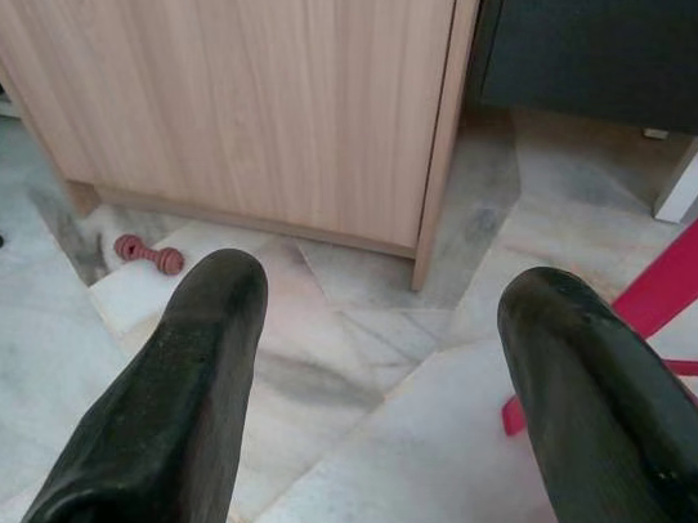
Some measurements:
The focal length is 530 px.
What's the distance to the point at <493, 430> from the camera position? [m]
0.640
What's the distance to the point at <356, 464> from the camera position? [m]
0.611
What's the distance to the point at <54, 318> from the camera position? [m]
0.739
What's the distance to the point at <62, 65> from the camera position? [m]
0.632
